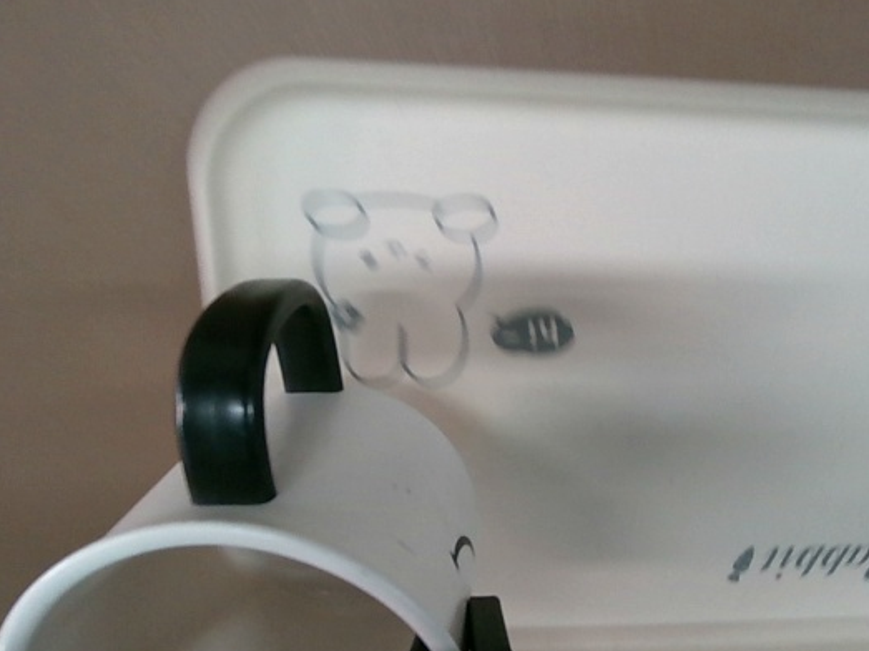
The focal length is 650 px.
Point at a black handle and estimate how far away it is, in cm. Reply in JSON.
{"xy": [261, 313], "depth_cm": 11.2}
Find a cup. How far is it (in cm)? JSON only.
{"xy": [306, 537], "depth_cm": 10.7}
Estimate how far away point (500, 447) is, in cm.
23.6
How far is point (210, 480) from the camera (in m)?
0.108
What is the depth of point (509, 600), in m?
0.257
